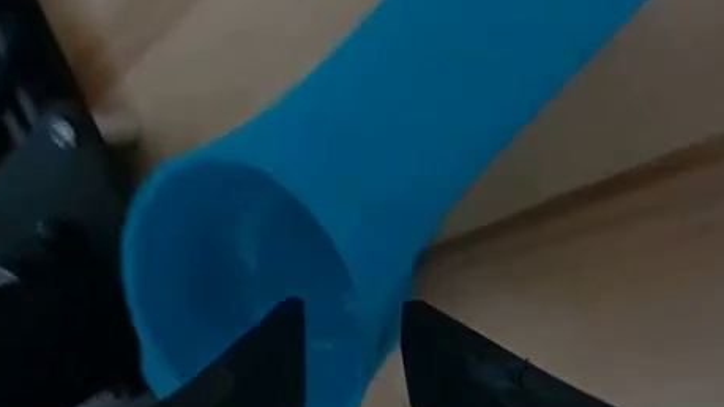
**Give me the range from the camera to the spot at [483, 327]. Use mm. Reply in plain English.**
The depth is 135mm.

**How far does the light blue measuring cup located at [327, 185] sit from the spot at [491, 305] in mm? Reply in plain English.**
approx 59mm

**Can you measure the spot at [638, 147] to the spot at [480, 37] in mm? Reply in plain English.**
approx 40mm

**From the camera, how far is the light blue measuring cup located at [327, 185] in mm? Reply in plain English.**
It's 101mm away.

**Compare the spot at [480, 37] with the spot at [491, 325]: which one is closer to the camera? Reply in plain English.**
It looks like the spot at [480, 37] is nearer.

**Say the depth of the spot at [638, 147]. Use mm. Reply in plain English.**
Close to 112mm.

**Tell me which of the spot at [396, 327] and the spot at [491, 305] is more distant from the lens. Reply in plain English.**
The more distant is the spot at [491, 305].

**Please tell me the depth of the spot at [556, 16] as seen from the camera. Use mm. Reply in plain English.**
110mm.

